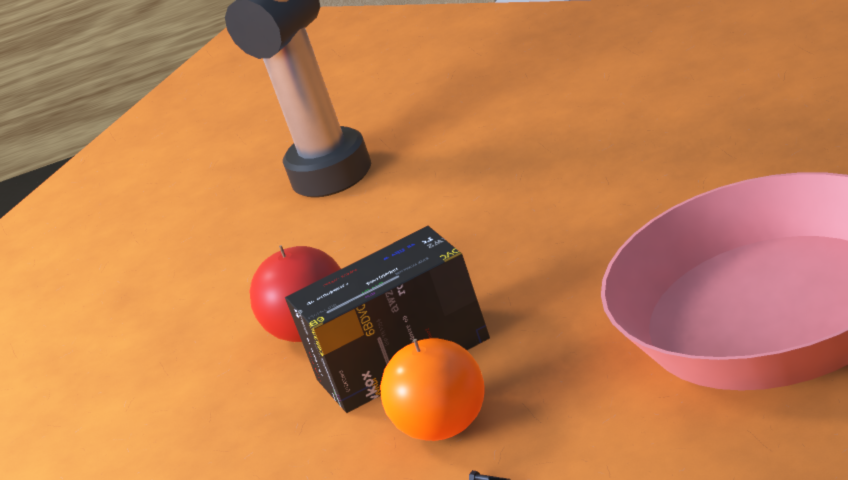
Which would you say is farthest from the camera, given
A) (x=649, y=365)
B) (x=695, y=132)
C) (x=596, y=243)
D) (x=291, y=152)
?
(x=291, y=152)

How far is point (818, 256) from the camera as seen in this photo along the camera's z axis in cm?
144.7

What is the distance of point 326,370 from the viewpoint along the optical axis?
1451 mm

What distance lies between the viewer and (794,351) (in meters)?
1.288

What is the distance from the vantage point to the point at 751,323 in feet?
4.586

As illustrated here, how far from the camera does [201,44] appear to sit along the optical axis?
3933mm

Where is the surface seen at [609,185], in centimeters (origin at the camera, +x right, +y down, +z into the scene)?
(15.9, -4.7, 164.0)

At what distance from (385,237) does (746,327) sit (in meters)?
0.395

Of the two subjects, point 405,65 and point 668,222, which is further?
point 405,65

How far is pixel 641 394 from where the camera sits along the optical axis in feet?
4.494

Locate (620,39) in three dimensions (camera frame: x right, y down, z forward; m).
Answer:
(0.193, -0.197, 1.880)

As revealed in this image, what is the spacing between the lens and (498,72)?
6.223 feet

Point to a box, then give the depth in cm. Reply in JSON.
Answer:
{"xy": [385, 313], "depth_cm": 144.1}

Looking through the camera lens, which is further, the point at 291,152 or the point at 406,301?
the point at 291,152

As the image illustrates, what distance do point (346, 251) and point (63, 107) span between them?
2.381 metres

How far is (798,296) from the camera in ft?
4.625

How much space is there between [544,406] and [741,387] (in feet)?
0.481

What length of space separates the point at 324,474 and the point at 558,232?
1.064 feet
